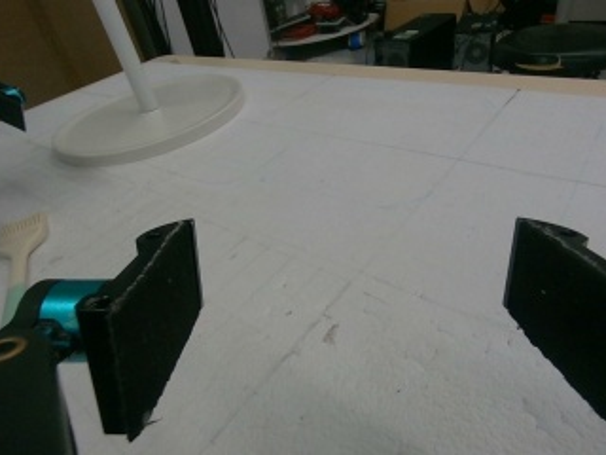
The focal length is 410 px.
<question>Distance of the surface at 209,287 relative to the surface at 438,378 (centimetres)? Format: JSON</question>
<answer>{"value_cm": 12.7}</answer>
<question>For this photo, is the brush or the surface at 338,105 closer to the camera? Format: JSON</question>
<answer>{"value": "brush"}</answer>
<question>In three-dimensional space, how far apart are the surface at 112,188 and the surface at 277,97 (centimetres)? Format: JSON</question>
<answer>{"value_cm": 20.5}</answer>
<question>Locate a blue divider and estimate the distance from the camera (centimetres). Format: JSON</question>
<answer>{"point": null, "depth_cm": null}</answer>
